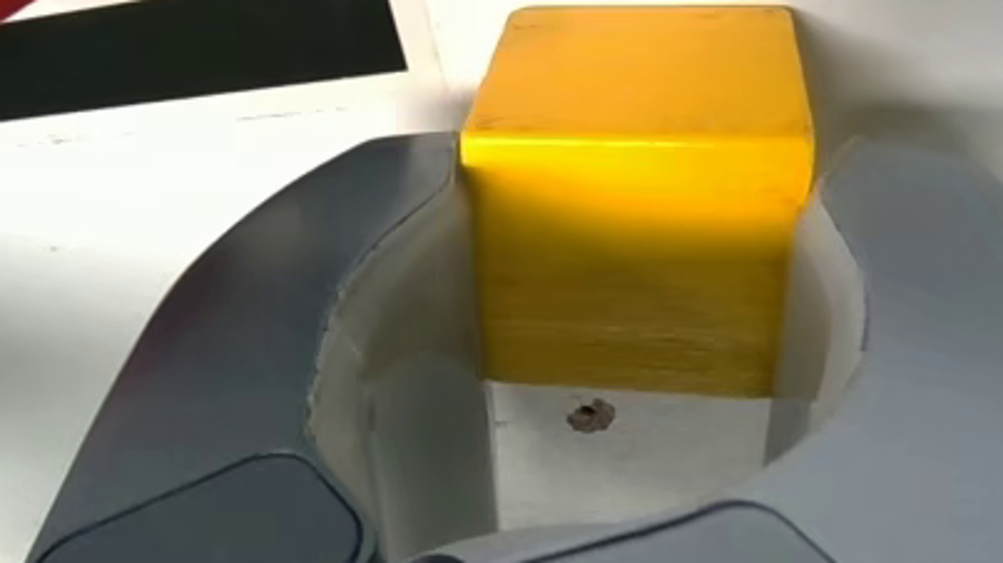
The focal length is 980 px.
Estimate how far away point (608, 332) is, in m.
0.12
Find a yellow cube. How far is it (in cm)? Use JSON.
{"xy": [638, 138], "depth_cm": 10.6}
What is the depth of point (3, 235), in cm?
19.8
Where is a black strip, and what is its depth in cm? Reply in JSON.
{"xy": [307, 26], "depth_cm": 15.6}
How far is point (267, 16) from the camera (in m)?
0.16
